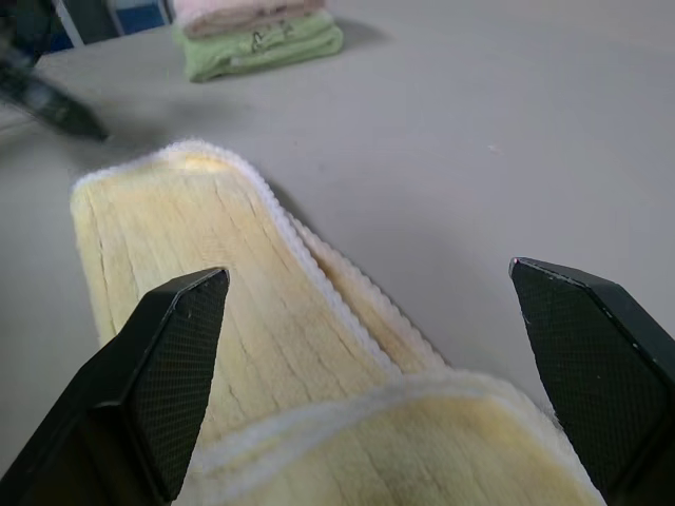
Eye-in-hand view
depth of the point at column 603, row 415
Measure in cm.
About 6.9 centimeters.
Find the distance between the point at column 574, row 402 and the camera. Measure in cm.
About 7.6 centimeters.
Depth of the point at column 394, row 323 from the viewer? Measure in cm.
About 18.8 centimeters.
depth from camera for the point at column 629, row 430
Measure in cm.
About 6.3 centimeters.
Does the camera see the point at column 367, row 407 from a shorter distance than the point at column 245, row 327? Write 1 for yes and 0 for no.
1
